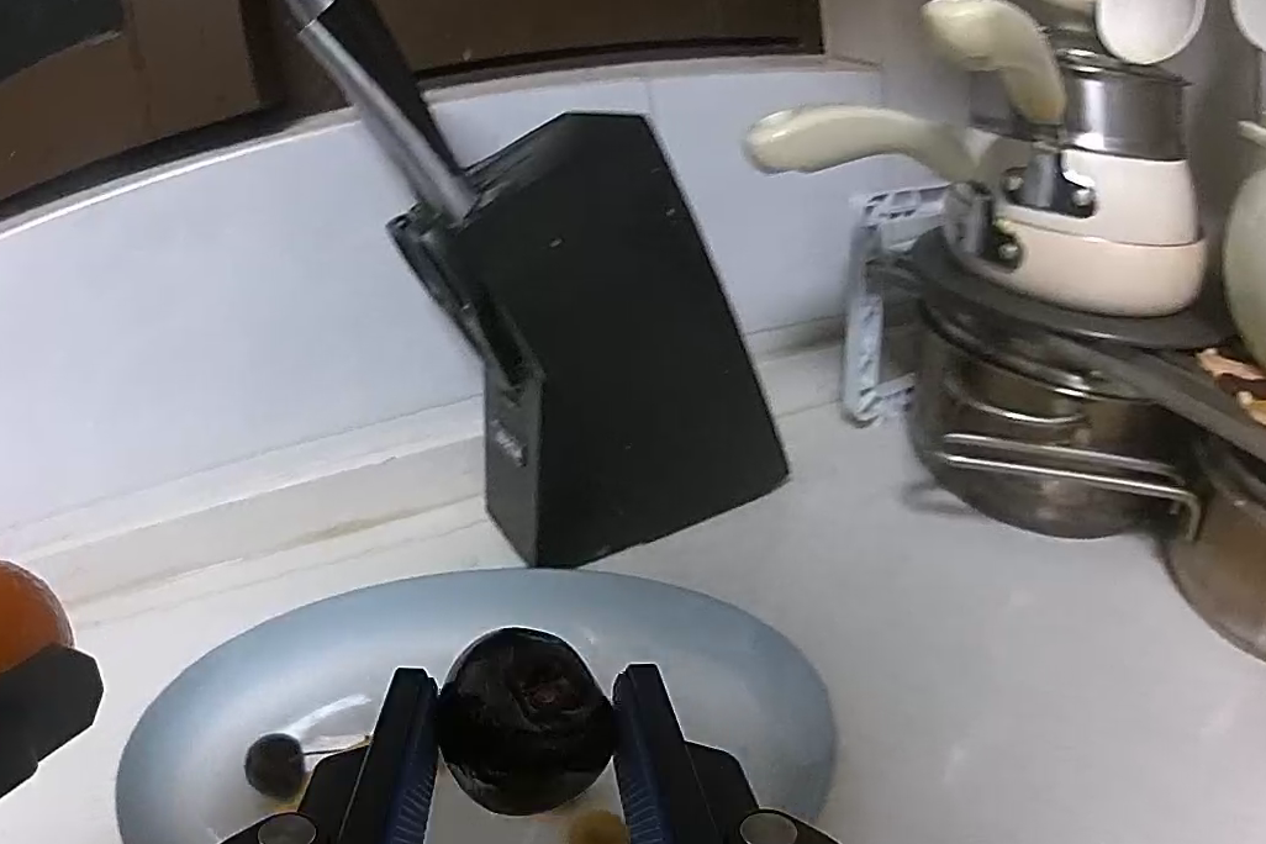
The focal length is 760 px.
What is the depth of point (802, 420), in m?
0.523
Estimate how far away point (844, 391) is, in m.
0.485
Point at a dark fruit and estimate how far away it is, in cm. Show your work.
Pixel: (522, 717)
Endpoints: (472, 645), (570, 799)
Apparent span = √((570 − 472)² + (799 − 645)²) = 183 px
Real span ≈ 2.9 cm
Depth = focal length × real span ÷ apparent span = 760 × 2.9 ÷ 183 = 12.0 cm
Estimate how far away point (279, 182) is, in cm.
38.0
